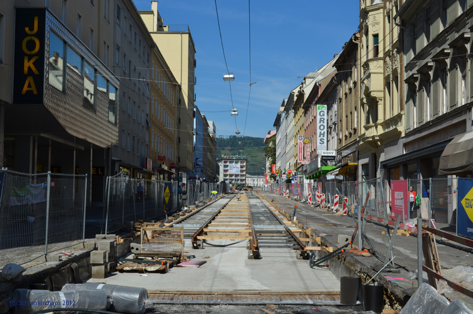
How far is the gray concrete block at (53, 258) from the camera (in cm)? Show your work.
Edges: (45, 258), (60, 257)
Actual span ≈ 27.3 cm
Apparent span = √((60 − 45)² + (258 − 257)²) = 15 px
Focal length ≈ 480 px
Depth = focal length × actual span ÷ apparent span = 480 × 27.3 ÷ 15 = 873.6 cm
